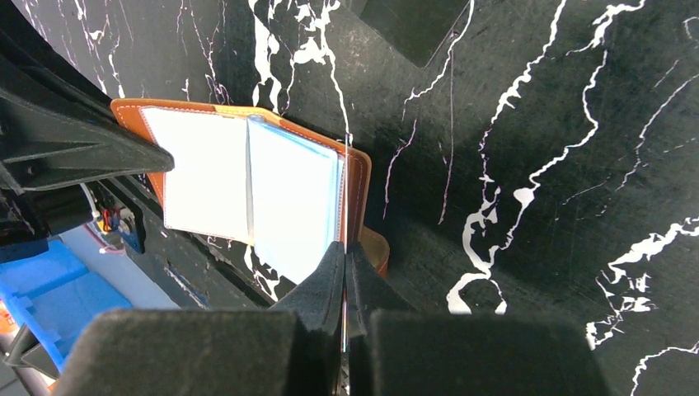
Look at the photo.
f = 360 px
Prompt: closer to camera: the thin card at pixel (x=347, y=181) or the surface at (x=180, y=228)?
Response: thin card at pixel (x=347, y=181)

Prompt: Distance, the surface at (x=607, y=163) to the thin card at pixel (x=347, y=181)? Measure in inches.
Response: 3.9

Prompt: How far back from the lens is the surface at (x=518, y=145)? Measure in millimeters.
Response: 128

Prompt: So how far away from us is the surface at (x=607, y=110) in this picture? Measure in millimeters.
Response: 109

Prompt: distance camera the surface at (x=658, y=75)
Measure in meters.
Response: 0.099

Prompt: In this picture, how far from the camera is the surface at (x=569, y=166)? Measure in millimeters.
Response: 121

